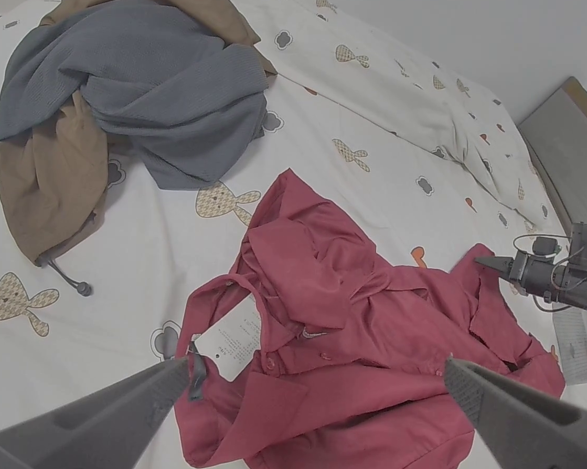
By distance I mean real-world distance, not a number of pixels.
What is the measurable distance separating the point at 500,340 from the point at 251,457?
0.426 metres

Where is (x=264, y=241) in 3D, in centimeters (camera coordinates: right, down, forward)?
(-3.0, 0.7, 28.0)

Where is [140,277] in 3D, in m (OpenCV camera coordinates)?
(-0.156, 0.045, 0.259)

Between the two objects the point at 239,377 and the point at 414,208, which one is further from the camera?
the point at 414,208

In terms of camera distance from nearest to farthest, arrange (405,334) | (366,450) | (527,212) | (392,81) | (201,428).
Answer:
(201,428)
(366,450)
(405,334)
(392,81)
(527,212)

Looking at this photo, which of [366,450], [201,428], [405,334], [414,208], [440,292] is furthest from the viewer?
[414,208]

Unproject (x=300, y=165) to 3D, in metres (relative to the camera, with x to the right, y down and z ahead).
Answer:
(0.011, -0.105, 0.410)

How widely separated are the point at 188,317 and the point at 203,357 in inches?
1.57

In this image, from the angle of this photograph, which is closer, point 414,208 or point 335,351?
point 335,351

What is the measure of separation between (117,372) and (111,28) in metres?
0.343

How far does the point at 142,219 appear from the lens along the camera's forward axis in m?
0.288

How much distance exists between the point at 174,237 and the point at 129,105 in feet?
0.482

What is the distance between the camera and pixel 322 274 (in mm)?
278

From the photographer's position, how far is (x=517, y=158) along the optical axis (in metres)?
0.684

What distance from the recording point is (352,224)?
0.346m

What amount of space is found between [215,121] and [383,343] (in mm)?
325

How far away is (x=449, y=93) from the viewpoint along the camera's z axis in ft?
2.360

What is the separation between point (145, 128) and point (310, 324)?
267 mm

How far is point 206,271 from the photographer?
28.6 centimetres

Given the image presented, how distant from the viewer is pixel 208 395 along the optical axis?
0.712 ft

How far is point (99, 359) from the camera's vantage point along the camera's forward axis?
0.687 ft

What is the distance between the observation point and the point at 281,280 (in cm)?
27.0
